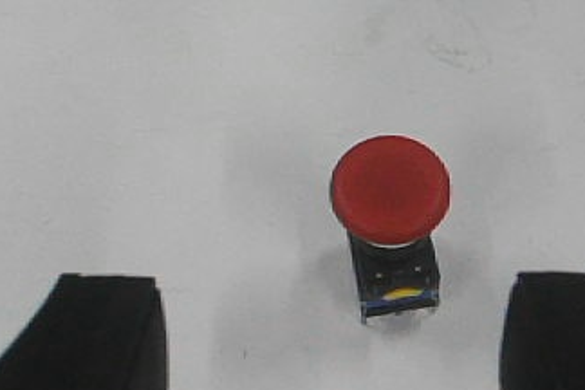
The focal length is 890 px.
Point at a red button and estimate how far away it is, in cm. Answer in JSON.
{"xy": [392, 183], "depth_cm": 28.3}
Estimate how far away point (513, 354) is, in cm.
10.8
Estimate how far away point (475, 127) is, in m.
0.385
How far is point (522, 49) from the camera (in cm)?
40.8
